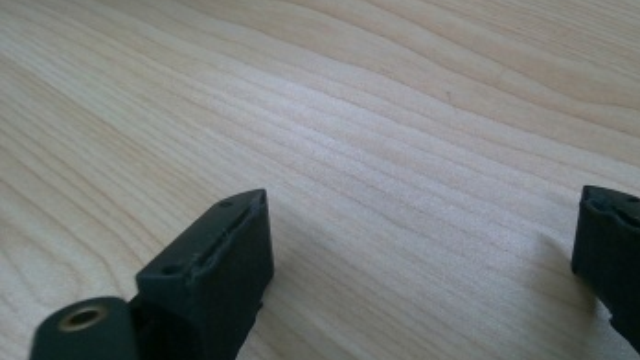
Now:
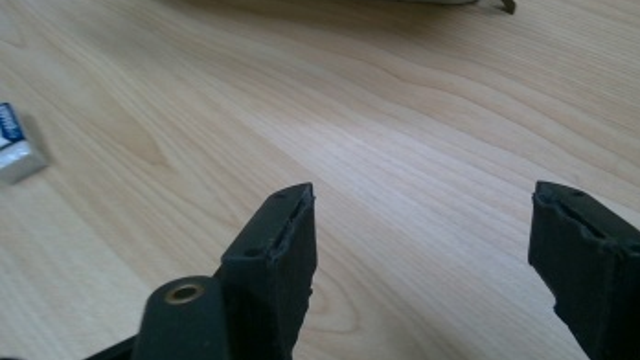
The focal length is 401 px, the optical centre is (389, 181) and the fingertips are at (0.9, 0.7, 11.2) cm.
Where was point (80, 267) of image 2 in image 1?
out of view
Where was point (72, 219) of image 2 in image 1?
out of view
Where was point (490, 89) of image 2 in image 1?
out of view
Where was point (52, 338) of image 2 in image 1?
out of view
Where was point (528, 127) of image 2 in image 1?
[391, 38]
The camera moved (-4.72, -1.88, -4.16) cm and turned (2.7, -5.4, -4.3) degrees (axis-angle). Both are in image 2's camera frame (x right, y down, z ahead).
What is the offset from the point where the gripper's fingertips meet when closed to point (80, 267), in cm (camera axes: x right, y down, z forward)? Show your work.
In image 1: out of view, so can't triangulate
Depth by eye ≈ 15.9 cm
Right of the camera = (x - centre x) · depth / focal length = (80 - 389) · 15.9 / 401 = -12.3 cm
Down from the camera = (y - centre y) · depth / focal length = (267 - 181) · 15.9 / 401 = 3.4 cm
From the fingertips = (right, down, depth) - fingertips = (-12.3, 3.4, 15.9) - (0.9, 0.7, 11.2) = (-13.2, 2.7, 4.7) cm
Would closing now pinch that exact spot? no
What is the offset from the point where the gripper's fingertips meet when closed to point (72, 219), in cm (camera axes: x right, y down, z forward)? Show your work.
In image 1: out of view, so can't triangulate
Depth by eye ≈ 17.0 cm
Right of the camera ≈ -13.6 cm
Down from the camera ≈ 1.6 cm
From the fingertips = (right, down, depth) - fingertips = (-13.6, 1.6, 17.0) - (0.9, 0.7, 11.2) = (-14.5, 0.9, 5.8) cm
Would closing now pinch that exact spot? no
